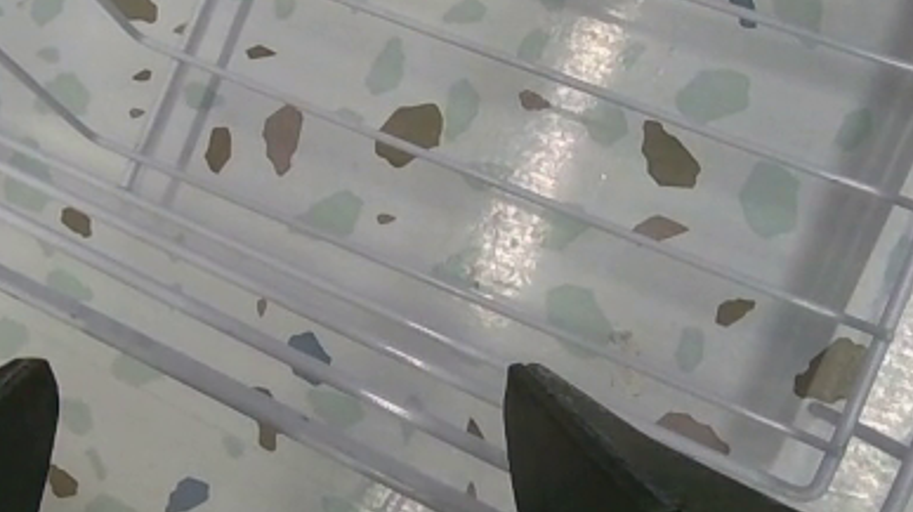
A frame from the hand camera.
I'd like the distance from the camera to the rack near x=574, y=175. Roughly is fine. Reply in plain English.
Maybe 10 inches.
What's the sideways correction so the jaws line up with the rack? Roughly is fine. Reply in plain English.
Maybe 3 inches right.
